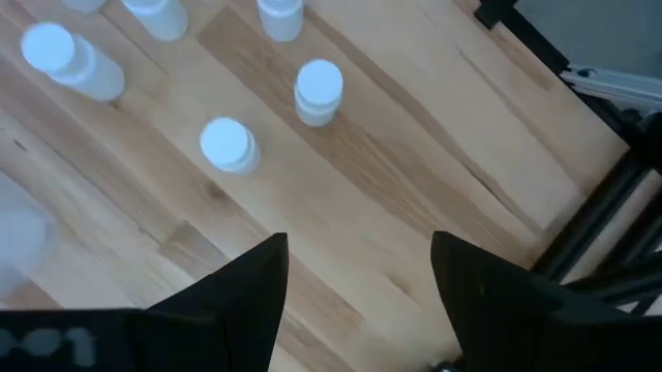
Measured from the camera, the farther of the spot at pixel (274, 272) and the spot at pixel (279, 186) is the spot at pixel (279, 186).
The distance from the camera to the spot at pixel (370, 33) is 336 millimeters.
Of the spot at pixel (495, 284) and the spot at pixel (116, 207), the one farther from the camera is the spot at pixel (116, 207).
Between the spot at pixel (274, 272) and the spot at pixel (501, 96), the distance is 342 millimeters.
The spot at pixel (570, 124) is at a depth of 352 millimeters.
